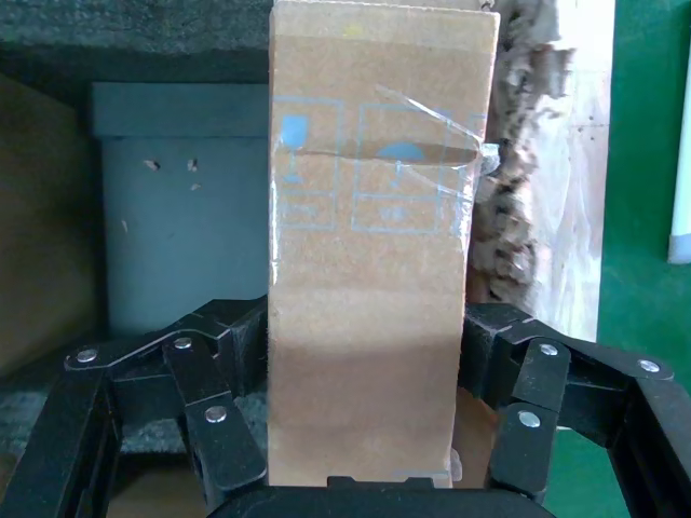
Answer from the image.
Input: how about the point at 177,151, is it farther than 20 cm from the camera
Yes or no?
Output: yes
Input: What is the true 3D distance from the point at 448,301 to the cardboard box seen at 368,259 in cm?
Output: 2.4
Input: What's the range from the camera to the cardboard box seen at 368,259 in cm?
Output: 12.2
